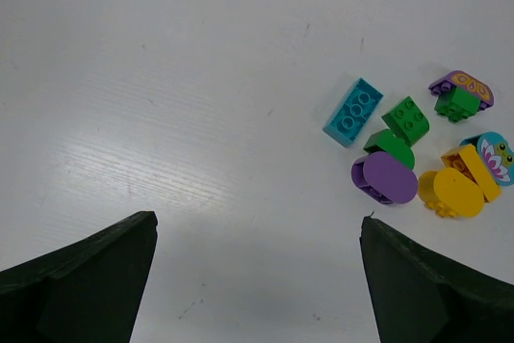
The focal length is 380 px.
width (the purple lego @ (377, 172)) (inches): 1.7
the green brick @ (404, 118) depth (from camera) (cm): 39.8
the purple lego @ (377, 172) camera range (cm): 37.3
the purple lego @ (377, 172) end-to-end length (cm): 6.7
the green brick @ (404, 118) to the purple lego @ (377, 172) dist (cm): 7.2
